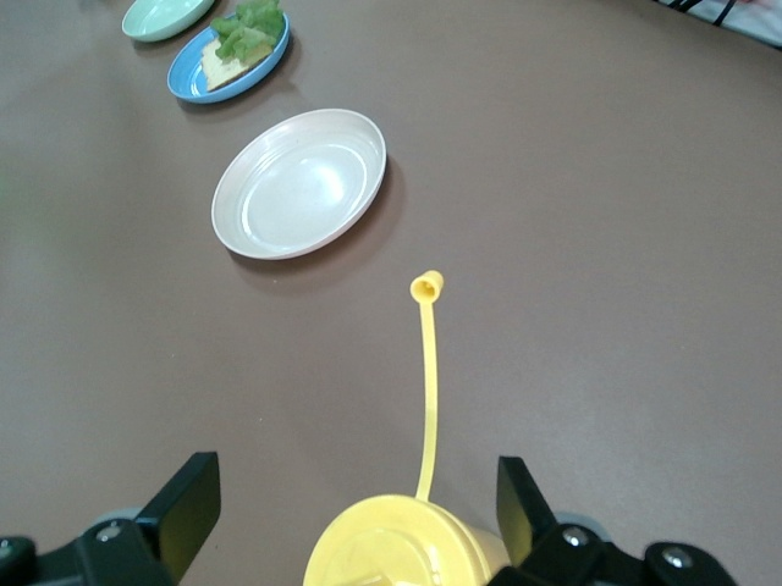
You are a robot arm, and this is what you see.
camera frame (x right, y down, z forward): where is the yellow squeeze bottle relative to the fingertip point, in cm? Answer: (1.1, 1.9, -1.4)
